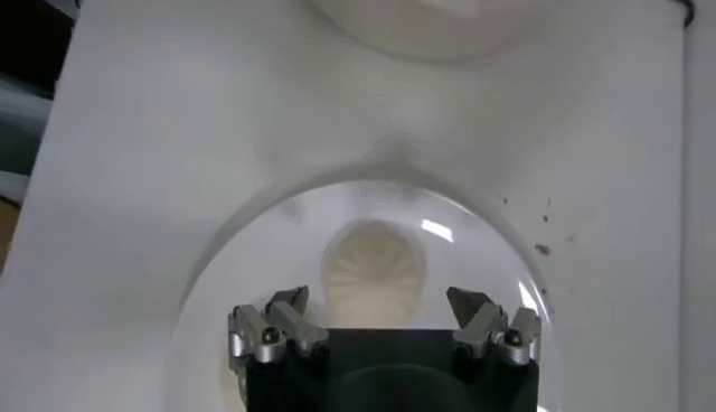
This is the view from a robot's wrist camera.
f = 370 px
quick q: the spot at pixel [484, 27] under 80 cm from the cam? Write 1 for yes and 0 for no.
1
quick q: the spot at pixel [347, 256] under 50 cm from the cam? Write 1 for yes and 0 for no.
1
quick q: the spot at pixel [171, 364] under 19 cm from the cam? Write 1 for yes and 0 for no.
0
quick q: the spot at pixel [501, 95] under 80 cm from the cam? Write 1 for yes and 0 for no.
1
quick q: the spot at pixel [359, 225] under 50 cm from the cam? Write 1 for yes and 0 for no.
1
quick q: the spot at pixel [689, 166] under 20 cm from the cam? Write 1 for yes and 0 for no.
0
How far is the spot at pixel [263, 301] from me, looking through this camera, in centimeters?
It's about 29.9 cm away.
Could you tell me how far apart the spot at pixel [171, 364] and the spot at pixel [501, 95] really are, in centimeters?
They're about 37.5 cm apart.
